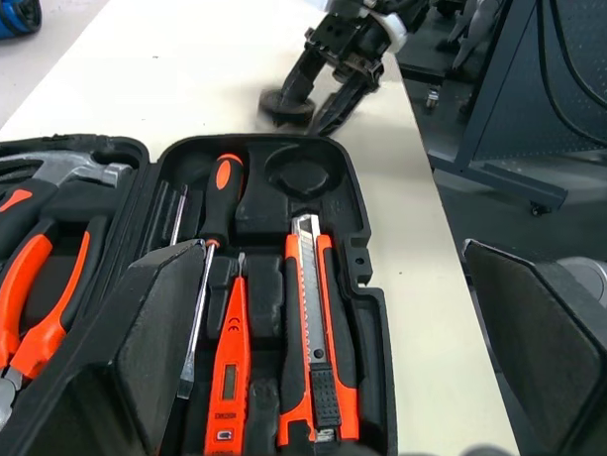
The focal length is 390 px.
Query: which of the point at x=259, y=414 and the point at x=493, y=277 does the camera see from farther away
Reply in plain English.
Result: Comparing the point at x=259, y=414 with the point at x=493, y=277, the object at greater depth is the point at x=259, y=414.
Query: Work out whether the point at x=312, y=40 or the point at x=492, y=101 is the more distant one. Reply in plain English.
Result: In this photo, of the point at x=312, y=40 and the point at x=492, y=101, the more distant one is the point at x=492, y=101.
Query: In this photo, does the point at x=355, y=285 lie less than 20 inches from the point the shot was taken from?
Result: yes
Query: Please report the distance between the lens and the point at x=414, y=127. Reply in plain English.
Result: The point at x=414, y=127 has a depth from the camera of 13.9 inches.
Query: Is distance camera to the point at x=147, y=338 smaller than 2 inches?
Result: no
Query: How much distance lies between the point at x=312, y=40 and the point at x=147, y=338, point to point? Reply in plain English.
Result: The actual distance between the point at x=312, y=40 and the point at x=147, y=338 is close to 11.6 inches.
